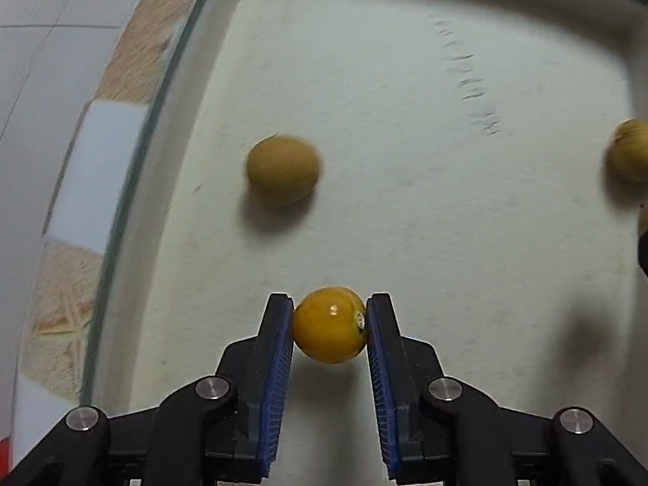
The rough brown fruit seen at (x=281, y=165) — how wide is it in reality in millimetres?
That'd be about 25 mm.
Compare the shallow beige tray with the rough brown fruit seen at (x=281, y=165): which one is closer to the camera?
Pretty sure it's the rough brown fruit.
Depth reading at the yellow cherry tomato seen at (x=327, y=322) in millimetres?
Around 110 mm.
